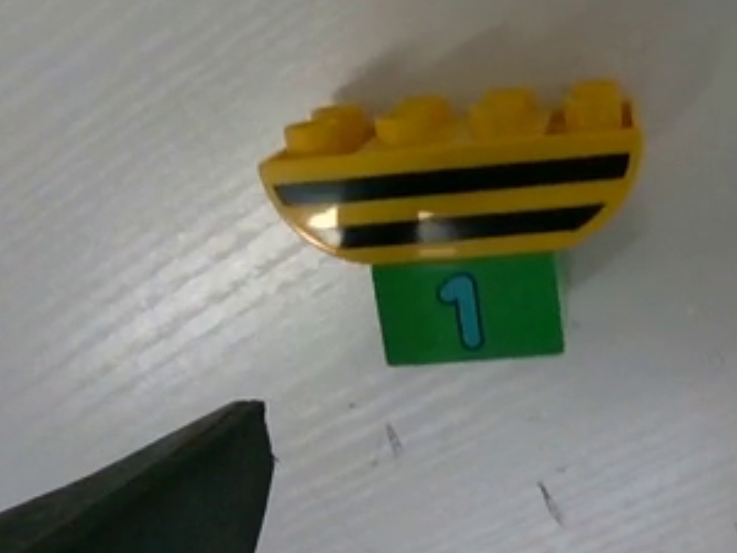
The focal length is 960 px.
Between the spot at pixel (263, 368) and the yellow striped arch brick at (456, 174), the object deeper in the scene is the spot at pixel (263, 368).
The z-distance from the camera to the spot at pixel (654, 507) is 7.9 inches.
Of the spot at pixel (400, 194) and the spot at pixel (441, 409), the one sitting further away is the spot at pixel (441, 409).
The spot at pixel (153, 409) has a depth from the camera of 8.6 inches.
